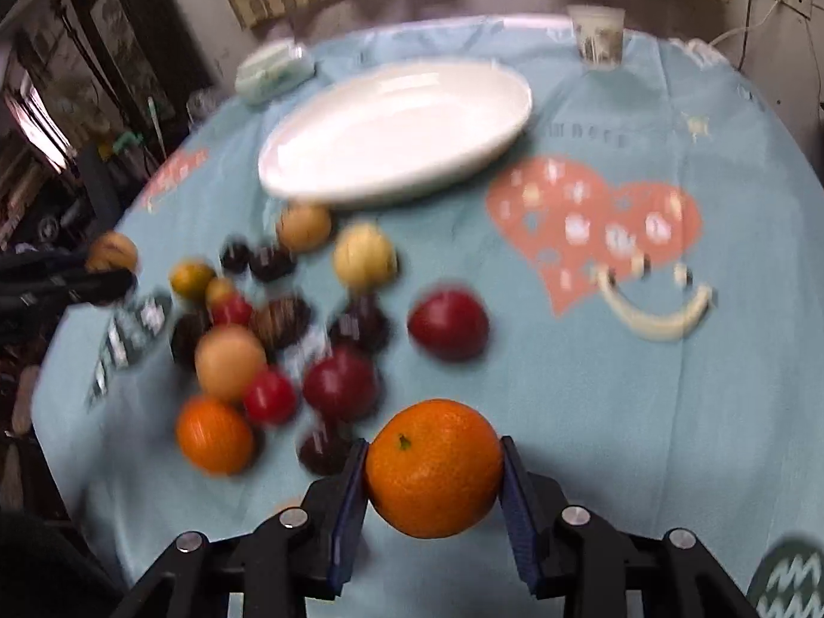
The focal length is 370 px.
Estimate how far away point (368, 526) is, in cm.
16.3
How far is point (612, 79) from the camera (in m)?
0.291
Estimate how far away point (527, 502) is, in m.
0.080
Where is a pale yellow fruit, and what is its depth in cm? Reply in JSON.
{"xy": [362, 260], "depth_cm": 20.3}
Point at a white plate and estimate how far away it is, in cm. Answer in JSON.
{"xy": [396, 133], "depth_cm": 29.5}
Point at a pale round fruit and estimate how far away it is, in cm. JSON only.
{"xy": [230, 354], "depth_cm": 18.5}
